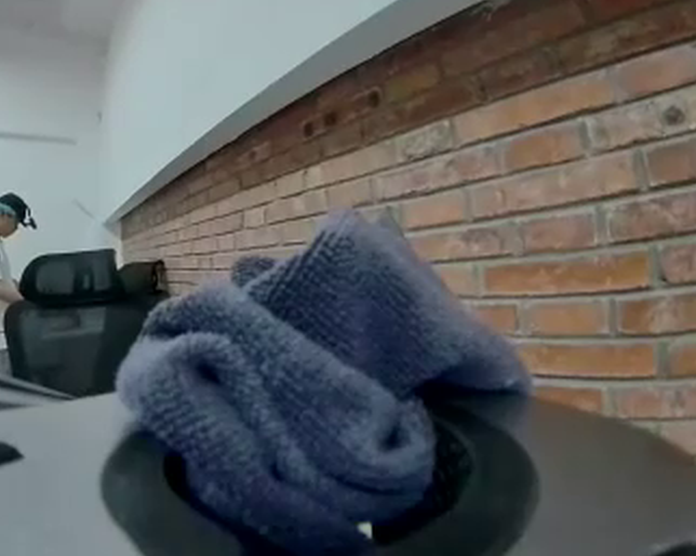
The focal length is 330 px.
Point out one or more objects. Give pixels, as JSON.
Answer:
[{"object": "cloth", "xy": [310, 368]}]

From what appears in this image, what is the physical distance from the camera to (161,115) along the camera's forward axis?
1004 mm

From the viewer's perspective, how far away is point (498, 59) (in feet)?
1.309

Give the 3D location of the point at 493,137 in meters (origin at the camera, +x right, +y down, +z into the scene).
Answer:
(0.223, -0.201, 0.436)

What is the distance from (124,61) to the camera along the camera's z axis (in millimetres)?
1511

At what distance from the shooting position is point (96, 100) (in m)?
2.104

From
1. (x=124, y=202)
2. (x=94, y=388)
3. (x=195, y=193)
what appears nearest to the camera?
(x=94, y=388)

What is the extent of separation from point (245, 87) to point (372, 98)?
0.287 m

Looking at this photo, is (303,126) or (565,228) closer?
(565,228)

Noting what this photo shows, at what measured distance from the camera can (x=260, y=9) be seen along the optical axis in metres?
0.538

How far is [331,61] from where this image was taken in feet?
1.618

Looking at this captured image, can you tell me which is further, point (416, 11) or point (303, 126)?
point (303, 126)

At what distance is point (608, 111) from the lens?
325 millimetres

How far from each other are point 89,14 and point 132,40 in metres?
1.152

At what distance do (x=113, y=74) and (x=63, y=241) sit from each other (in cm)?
136.9

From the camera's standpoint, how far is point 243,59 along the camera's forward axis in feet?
1.970

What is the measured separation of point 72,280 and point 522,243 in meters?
1.222

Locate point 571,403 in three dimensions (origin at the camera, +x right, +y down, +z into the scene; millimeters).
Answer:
(316, 192, 426)
